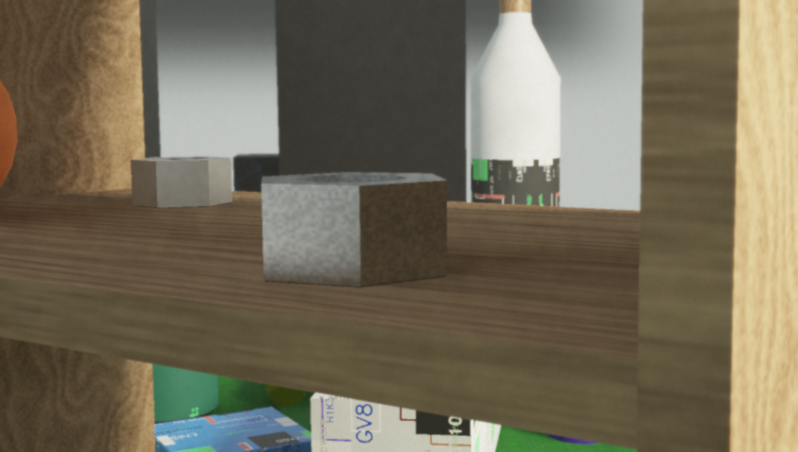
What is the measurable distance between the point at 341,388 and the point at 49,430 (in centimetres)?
31.7

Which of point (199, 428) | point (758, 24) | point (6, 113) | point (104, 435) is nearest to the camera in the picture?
point (758, 24)

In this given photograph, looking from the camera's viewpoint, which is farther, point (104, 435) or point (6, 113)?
point (104, 435)

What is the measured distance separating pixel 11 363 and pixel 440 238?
281 mm

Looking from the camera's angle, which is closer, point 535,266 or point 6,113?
point 535,266

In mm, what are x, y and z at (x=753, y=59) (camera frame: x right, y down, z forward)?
(48, -23, 149)

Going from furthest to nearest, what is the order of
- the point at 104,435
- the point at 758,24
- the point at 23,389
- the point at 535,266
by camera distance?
the point at 104,435 → the point at 23,389 → the point at 535,266 → the point at 758,24

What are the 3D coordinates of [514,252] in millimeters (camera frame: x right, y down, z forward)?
(28, 7, 268)

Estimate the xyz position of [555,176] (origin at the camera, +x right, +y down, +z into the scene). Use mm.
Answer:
(153, -48, 1068)

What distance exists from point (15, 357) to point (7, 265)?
0.209m

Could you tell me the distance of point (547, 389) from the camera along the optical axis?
16.5 centimetres

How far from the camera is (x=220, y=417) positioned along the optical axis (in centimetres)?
64.7

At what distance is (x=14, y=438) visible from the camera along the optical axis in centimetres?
45.2

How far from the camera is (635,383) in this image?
0.514 ft

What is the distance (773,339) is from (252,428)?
490mm

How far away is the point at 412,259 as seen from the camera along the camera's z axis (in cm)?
22.6

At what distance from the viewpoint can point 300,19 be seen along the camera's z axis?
3124 millimetres

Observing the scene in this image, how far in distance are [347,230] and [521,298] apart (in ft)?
0.124

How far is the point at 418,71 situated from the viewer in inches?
124.63

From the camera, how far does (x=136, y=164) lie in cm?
40.3

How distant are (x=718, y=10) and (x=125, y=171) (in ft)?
1.266

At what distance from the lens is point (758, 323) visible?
0.515 ft

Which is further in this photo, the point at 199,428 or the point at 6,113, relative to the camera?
the point at 199,428
